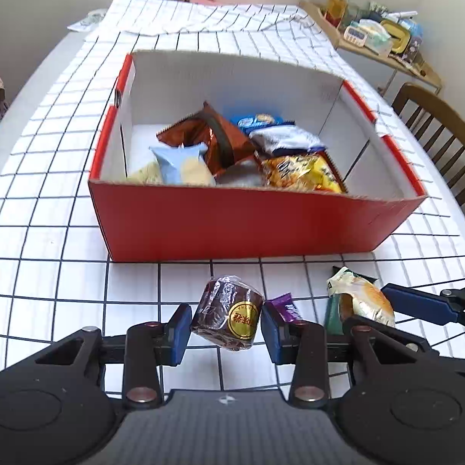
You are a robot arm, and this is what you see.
The width of the brown foil packet @ (227, 312) is 0.032 meters.
